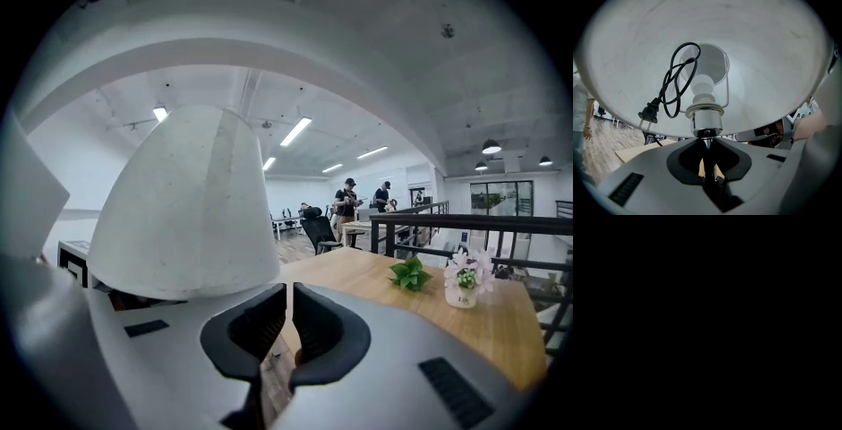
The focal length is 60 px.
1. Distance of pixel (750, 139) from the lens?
12.9 cm
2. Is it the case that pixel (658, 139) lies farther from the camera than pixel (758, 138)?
yes
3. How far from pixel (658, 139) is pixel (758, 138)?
137.8 cm
